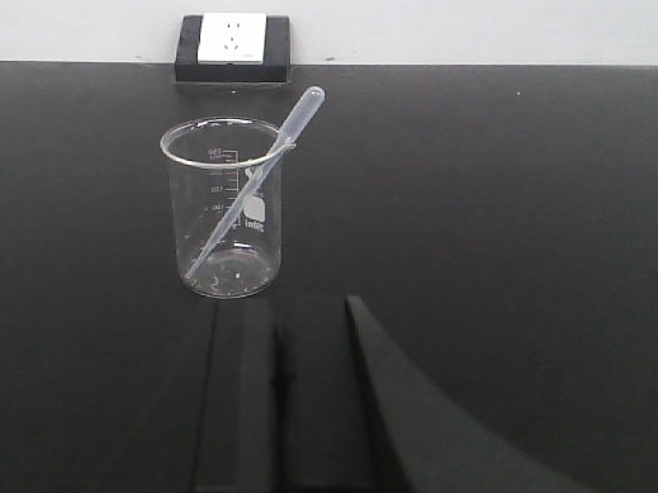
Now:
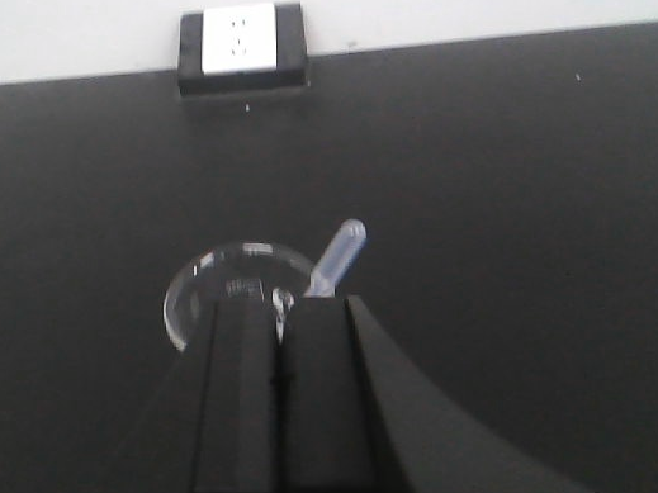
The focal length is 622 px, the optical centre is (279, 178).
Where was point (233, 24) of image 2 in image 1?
[229, 26]
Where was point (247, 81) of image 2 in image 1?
[235, 73]
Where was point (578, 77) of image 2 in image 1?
[518, 93]
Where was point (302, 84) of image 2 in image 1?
[283, 81]
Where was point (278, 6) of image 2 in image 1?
[269, 17]
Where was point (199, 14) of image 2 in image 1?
[199, 16]
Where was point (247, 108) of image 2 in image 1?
[234, 92]
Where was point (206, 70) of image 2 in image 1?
[200, 59]
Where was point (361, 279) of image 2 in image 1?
[319, 198]
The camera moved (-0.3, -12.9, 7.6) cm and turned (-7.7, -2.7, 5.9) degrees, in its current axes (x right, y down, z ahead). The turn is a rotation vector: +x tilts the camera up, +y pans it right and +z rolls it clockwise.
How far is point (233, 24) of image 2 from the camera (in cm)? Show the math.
Same point in image 1: (229, 26)
Lens distortion: small
With the camera's turn undone = (229, 26) rotated by (7.7, 2.7, -5.9) degrees = (237, -61)
Disparity in y = -61 - 24 = -85 px
Pixels from centre = -61 - 178 = -239 px
Depth = (focal length * move down - pixels from centre * move ahead) / disparity = (622 * (-12.9) - (-239) * 7.6) / (-85) = (-8023.8 - (-1816.4)) / (-85) = -6207.4 / (-85) = 73.0 cm
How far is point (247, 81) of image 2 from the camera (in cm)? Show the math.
Same point in image 1: (235, 73)
Lens distortion: small
With the camera's turn undone = (235, 73) rotated by (7.7, 2.7, -5.9) degrees = (248, -11)
Disparity in y = -11 - 81 = -92 px
Pixels from centre = -11 - 178 = -189 px
Depth = (focal length * move down - pixels from centre * move ahead) / disparity = (622 * (-12.9) - (-189) * 7.6) / (-92) = (-8023.8 - (-1436.4)) / (-92) = -6587.4 / (-92) = 71.6 cm
